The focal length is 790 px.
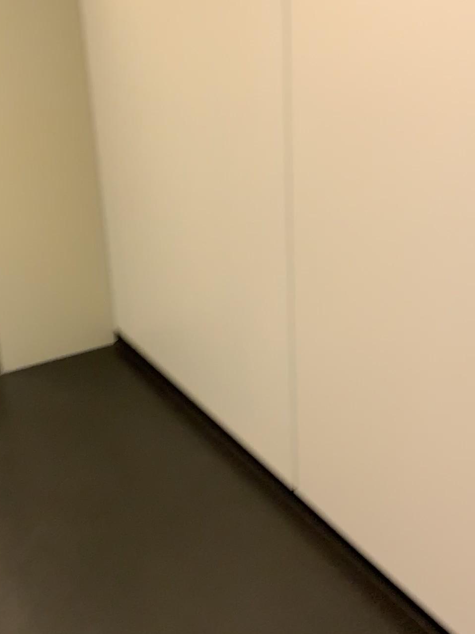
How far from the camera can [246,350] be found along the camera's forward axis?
2376mm

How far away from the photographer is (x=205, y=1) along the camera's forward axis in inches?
81.5

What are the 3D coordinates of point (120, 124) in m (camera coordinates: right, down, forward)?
(-0.42, -0.69, 2.79)

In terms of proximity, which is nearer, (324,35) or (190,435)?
(324,35)

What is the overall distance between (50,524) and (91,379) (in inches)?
35.1

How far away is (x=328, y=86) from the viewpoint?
5.63 ft

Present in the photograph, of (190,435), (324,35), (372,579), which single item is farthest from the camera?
(190,435)

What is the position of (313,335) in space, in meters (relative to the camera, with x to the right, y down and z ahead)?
(0.19, 0.05, 2.02)

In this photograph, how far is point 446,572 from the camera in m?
1.78

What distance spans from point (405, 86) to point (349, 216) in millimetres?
343

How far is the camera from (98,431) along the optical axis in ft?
8.93

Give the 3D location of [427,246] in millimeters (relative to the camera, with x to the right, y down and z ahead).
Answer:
(372, -139, 1567)

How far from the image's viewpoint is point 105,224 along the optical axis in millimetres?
3146

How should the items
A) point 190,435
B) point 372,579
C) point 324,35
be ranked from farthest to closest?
point 190,435, point 372,579, point 324,35

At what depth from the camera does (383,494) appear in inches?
75.6

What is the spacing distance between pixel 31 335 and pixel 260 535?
56.2 inches

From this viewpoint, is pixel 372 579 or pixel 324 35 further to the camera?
pixel 372 579

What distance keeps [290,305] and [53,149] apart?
1367mm

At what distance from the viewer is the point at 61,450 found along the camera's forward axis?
262 cm

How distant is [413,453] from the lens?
1778mm

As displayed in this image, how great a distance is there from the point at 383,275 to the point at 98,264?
1.79 meters

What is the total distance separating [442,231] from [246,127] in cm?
73
